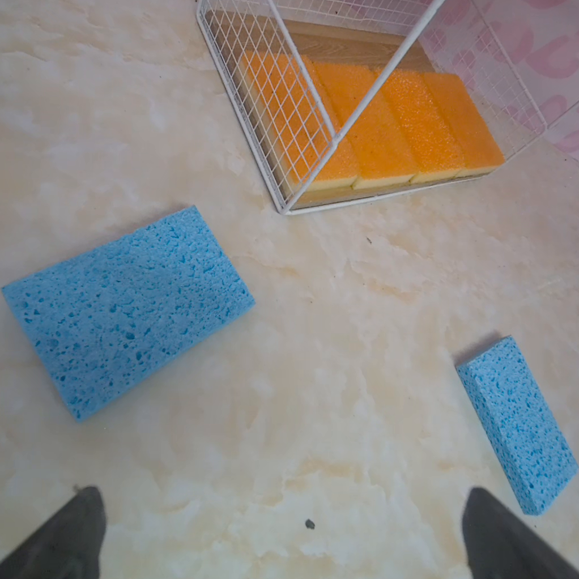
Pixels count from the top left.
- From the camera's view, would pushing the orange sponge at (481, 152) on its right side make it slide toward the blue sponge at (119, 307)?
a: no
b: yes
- b
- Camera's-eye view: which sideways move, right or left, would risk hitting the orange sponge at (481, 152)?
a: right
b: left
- a
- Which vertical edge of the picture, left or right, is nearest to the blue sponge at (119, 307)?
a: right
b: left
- b
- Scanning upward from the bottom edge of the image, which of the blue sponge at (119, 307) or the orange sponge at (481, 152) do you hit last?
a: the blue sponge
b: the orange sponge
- b
